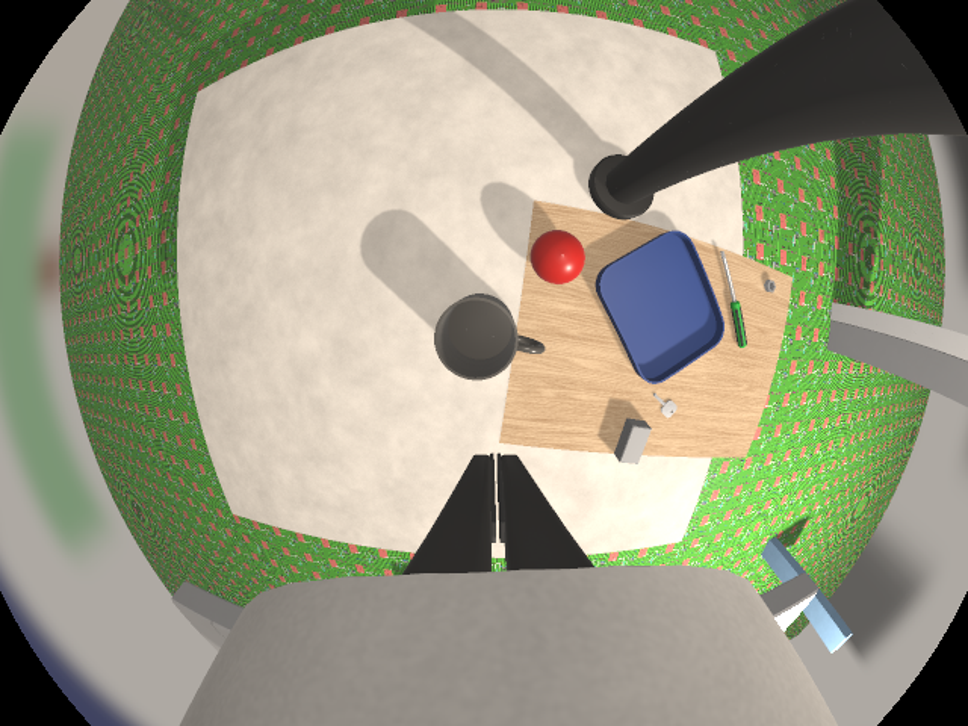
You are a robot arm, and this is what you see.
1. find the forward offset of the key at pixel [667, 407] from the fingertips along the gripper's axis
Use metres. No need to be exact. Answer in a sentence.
Along where the gripper points, the separation between its tips and the key at pixel [667, 407] is 0.33m.
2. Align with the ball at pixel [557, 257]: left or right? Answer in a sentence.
The ball at pixel [557, 257] lies to the gripper's right.
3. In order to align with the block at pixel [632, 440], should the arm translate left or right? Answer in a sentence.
Relative to the gripper, the block at pixel [632, 440] is on the right.
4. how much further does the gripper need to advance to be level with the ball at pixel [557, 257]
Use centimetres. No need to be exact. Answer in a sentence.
To be level with the ball at pixel [557, 257], the gripper must still advance 28cm.
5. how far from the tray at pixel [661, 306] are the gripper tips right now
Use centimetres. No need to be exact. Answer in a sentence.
The tray at pixel [661, 306] sits 41cm from the gripper's fingertips.
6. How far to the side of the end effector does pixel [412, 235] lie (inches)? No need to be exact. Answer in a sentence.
The lateral shift required before the jaws line up with pixel [412, 235] is 4in left.
